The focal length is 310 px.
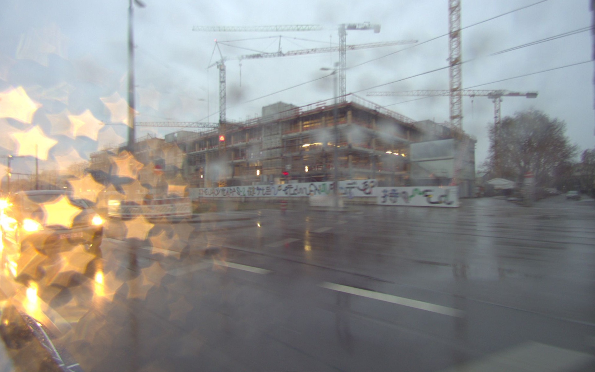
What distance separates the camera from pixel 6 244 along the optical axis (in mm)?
8569

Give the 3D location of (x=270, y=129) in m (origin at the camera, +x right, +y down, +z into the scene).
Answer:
(-4.74, -11.26, 64.70)

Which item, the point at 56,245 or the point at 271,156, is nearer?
the point at 56,245

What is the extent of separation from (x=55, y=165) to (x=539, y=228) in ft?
116

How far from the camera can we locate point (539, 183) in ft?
92.8

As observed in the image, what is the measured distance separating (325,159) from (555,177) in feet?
109

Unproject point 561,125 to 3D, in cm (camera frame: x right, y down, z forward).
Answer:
(2371, -512, 2723)

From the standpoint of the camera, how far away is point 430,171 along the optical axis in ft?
149

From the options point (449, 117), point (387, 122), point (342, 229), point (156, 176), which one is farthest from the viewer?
point (387, 122)

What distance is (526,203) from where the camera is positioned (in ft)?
104

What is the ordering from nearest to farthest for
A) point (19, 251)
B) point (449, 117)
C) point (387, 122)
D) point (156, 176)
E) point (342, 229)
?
point (19, 251), point (342, 229), point (156, 176), point (449, 117), point (387, 122)

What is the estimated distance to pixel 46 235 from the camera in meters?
7.60

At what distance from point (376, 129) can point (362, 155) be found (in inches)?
257

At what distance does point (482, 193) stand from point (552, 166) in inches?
1164

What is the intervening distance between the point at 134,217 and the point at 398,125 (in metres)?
59.6

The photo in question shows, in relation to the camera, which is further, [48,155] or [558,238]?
[558,238]

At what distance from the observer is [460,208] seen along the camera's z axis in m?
30.0

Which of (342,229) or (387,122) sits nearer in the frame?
(342,229)

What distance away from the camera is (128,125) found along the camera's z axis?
16.9 metres

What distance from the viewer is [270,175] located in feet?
212

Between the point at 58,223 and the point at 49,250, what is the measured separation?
69 centimetres

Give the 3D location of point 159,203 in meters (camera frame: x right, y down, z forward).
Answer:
(-7.02, 0.93, 16.24)

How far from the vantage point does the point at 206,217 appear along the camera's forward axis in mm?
16411
